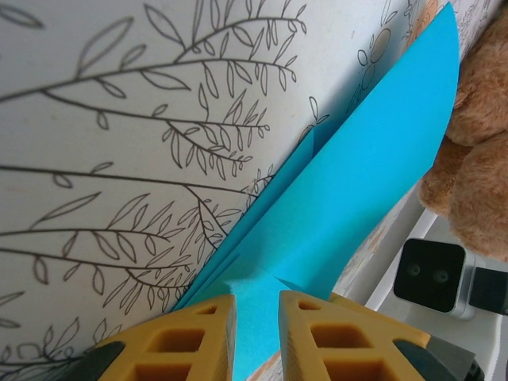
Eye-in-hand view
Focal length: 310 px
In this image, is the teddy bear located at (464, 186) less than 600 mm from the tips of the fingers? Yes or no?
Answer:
yes
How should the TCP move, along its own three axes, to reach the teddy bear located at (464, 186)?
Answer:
right: 174 mm, then down: 36 mm, then forward: 166 mm
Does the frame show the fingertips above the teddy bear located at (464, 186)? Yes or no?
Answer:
no
